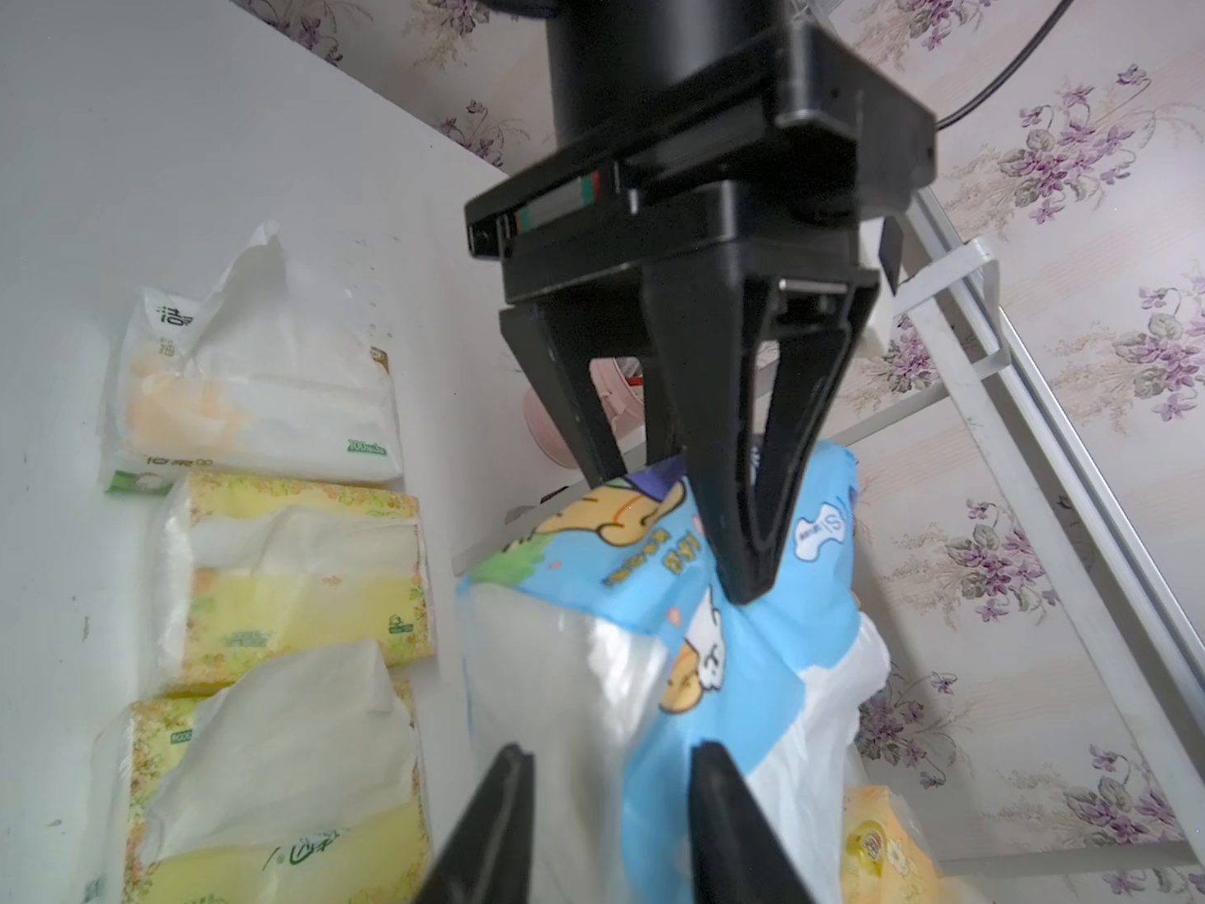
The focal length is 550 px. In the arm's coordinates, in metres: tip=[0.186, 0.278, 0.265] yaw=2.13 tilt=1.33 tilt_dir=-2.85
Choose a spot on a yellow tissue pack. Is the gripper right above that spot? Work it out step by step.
Yellow tissue pack: at (289, 565)
Where the gripper would land: (607, 771)
Offset right in the image ≈ -0.014 m
Offset up in the image ≈ 0.117 m
Image right, in the arm's axes = (cos(yaw), sin(yaw)) = (cos(2.13), sin(2.13)) = (-0.531, 0.848)
Image up, in the arm's axes = (-sin(yaw), cos(yaw)) = (-0.848, -0.531)
Move = offset right × image right + offset up × image up = -0.014 × (-0.531, 0.848) + 0.117 × (-0.848, -0.531) = (-0.092, -0.074) m
Target = tip + move = (0.186, 0.278) + (-0.092, -0.074) = (0.094, 0.204) m
Length of the move = √((-0.092)² + (-0.074)²) = 0.118 m
Lined up (within 0.02 m)? 0.118 ≥ 0.02, so no
